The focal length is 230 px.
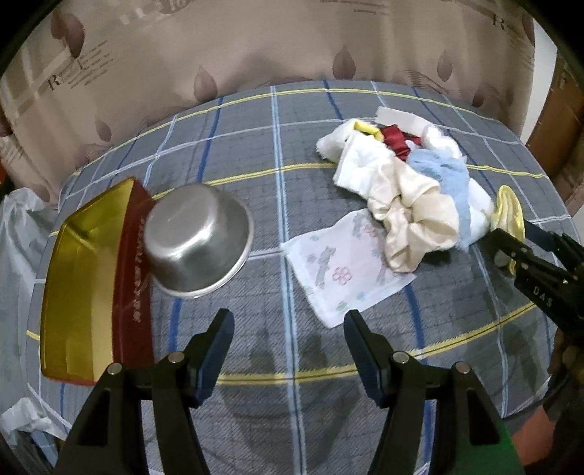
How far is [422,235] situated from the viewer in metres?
0.146

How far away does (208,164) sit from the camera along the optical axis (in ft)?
0.901

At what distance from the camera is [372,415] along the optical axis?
0.125 meters

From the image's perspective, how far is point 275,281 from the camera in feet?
0.616

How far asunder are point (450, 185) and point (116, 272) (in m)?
0.309

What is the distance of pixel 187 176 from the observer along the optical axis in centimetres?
26.9

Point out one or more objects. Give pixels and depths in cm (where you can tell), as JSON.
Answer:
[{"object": "bedsheet", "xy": [292, 365], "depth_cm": 15.2}, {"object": "bowl", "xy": [199, 239], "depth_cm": 17.3}, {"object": "cream cloth", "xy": [420, 223], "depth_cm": 15.3}, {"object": "box", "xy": [88, 285]}]

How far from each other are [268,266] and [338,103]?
321 millimetres

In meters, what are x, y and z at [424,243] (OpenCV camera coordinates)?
(0.100, -0.006, 0.144)

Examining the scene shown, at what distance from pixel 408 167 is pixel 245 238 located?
164 mm

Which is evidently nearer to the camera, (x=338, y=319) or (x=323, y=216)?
(x=338, y=319)

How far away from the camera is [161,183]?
0.886ft

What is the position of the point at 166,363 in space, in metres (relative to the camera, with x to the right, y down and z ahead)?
(-0.046, 0.042, 0.067)

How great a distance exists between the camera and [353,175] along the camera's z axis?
0.204 meters

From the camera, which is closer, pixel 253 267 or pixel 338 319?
pixel 338 319

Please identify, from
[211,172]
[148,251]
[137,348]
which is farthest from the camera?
[211,172]

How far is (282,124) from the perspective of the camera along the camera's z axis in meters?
0.305

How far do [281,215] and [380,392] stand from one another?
7.22 inches
